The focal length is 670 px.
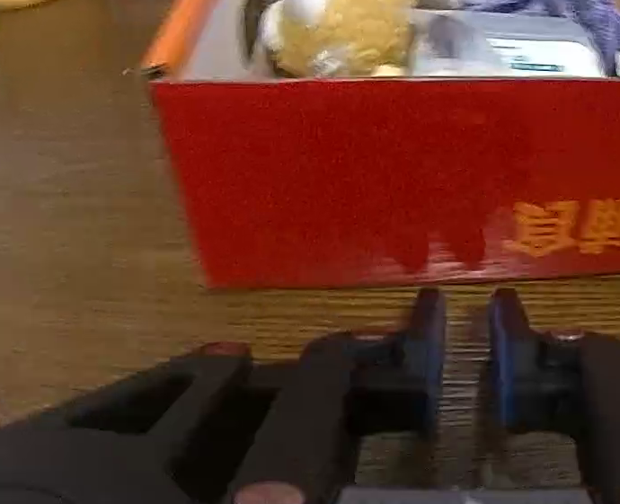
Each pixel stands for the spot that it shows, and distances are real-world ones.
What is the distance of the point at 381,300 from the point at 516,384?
9.6 centimetres

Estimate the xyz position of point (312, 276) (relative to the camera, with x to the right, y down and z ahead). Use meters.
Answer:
(0.001, 0.007, 0.191)

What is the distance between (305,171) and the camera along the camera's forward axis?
16.2cm

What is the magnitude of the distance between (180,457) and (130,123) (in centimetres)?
21.9

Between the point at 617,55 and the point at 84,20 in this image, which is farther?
the point at 84,20

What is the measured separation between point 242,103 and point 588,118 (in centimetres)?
8.0

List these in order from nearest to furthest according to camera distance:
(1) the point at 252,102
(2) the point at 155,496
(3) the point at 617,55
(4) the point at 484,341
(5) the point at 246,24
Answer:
(2) the point at 155,496 < (1) the point at 252,102 < (4) the point at 484,341 < (3) the point at 617,55 < (5) the point at 246,24

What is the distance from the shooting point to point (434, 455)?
0.155 meters

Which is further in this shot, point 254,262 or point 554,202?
point 254,262

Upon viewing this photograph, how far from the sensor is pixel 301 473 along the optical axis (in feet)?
0.230

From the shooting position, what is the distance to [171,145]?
0.160m

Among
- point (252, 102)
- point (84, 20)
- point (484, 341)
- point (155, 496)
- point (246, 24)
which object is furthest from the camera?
point (84, 20)

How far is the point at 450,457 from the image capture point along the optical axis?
6.07 inches

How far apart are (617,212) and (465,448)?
0.075 m

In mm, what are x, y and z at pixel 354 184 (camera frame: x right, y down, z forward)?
(11, -16, 164)

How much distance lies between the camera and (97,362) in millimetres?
185

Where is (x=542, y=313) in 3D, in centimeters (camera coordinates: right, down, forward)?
(6.4, 1.8, 18.1)

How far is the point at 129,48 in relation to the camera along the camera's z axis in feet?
1.053

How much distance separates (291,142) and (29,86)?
0.674ft

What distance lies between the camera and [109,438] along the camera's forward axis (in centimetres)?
7.6

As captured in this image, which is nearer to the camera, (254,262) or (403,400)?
(403,400)

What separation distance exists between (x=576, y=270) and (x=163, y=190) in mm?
143

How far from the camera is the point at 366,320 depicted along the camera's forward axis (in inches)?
7.39
